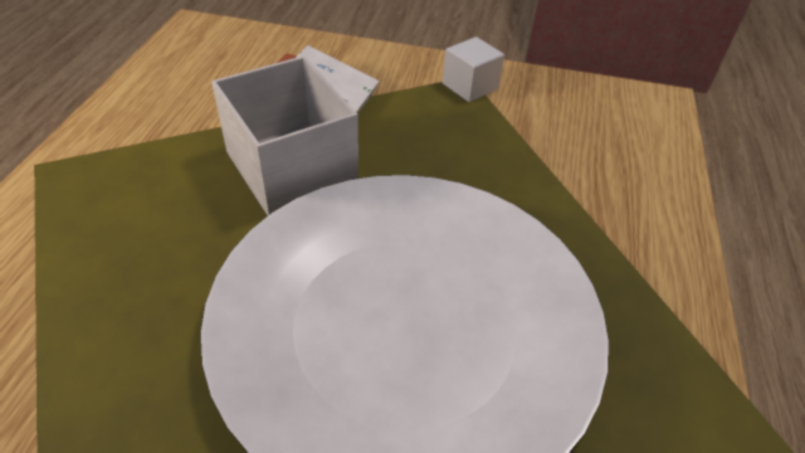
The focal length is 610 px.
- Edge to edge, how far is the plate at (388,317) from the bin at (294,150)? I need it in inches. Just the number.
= 0.5
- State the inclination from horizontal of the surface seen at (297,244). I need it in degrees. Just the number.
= 21
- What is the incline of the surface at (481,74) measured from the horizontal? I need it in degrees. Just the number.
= 90
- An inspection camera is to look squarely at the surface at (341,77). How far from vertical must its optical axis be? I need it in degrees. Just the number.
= 15
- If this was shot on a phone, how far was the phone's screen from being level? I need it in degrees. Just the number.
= 44
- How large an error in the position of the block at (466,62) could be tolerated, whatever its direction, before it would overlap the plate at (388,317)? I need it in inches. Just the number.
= 5.8
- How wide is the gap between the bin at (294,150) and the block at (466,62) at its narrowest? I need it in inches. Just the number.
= 6.0
